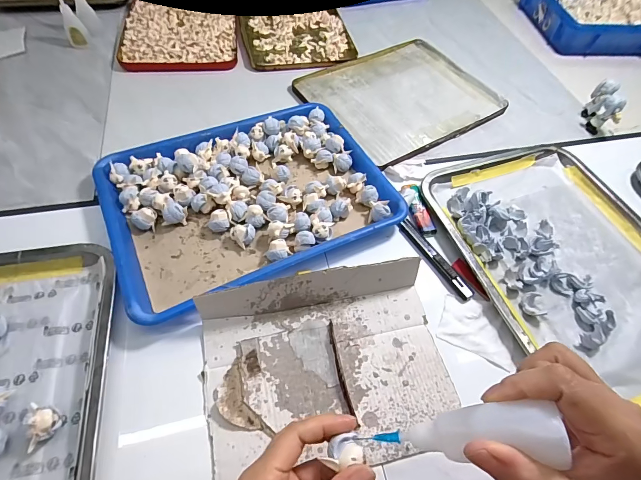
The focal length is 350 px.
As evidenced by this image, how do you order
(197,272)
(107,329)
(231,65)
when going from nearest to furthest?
(107,329) → (197,272) → (231,65)

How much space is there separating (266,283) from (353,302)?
104mm

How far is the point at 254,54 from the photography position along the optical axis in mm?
611

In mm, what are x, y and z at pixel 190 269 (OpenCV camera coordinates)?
(-144, 32, 382)

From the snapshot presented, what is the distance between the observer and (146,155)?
44.0 centimetres

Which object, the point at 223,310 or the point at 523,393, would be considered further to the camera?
the point at 223,310

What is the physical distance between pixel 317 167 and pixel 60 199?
1.060 feet

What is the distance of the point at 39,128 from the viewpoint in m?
0.483

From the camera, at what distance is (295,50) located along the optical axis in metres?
0.633

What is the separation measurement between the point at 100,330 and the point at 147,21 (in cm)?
57.9

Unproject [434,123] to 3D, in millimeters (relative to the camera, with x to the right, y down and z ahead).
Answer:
(180, -183, 543)

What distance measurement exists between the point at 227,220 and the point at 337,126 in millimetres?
217

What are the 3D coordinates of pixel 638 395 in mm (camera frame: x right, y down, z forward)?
(317, 155, 344)

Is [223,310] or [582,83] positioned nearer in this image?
[223,310]

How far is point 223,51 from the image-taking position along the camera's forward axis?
1.976 feet

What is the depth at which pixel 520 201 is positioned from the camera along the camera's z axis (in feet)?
1.545

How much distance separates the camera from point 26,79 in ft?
1.744

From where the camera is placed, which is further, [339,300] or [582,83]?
[582,83]

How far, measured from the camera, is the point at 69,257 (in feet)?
1.199

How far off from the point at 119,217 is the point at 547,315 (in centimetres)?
49.9

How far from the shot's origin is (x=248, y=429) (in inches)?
11.97

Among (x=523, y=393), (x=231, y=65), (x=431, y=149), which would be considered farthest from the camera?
(x=231, y=65)

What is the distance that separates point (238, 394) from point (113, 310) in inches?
5.71
